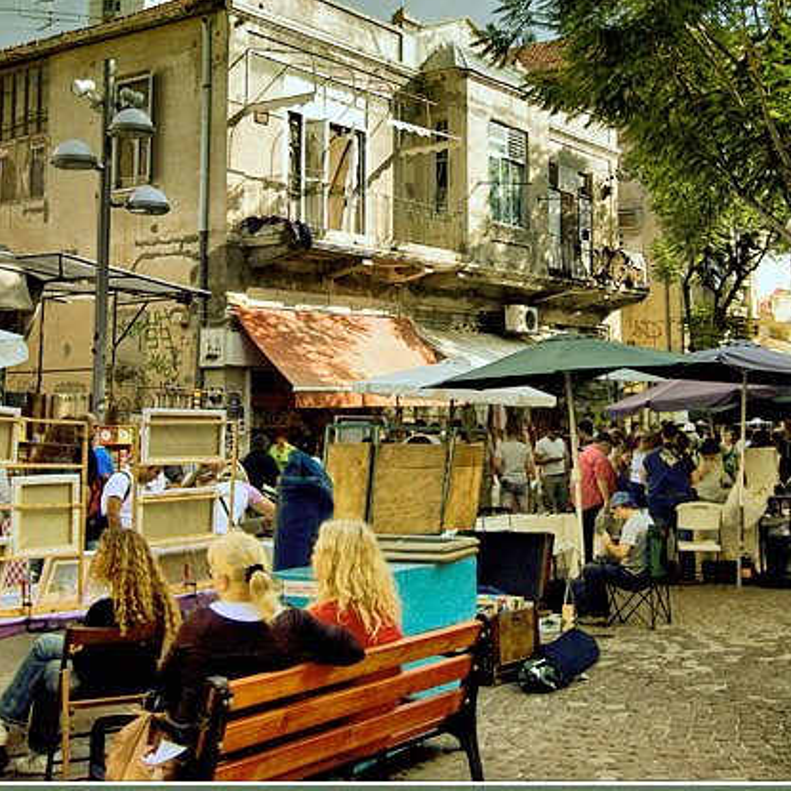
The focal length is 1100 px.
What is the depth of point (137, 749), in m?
4.324
